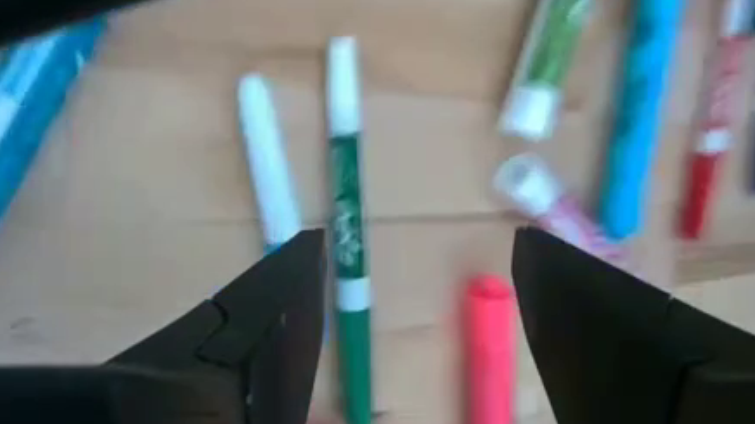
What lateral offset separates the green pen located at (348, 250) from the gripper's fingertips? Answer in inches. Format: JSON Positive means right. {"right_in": -0.7}
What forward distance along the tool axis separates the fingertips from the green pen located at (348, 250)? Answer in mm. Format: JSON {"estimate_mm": 69}
